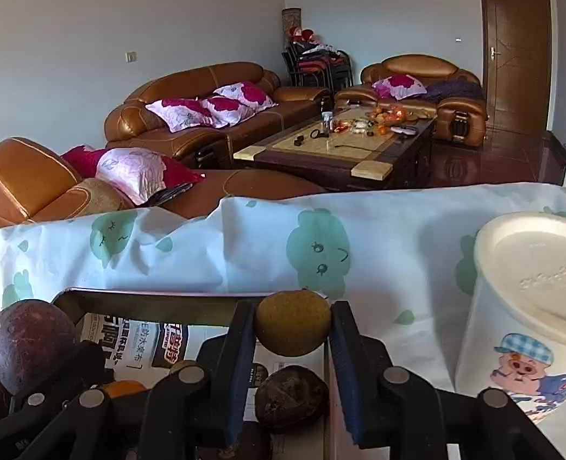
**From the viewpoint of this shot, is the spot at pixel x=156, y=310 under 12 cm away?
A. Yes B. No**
B

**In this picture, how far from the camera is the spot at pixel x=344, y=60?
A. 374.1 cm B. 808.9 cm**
A

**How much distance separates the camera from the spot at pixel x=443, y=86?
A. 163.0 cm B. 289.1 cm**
B

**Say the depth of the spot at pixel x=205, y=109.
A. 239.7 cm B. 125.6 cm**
A

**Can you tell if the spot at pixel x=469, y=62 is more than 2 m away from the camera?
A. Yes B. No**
A

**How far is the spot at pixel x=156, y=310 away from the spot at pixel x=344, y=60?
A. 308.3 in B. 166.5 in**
B

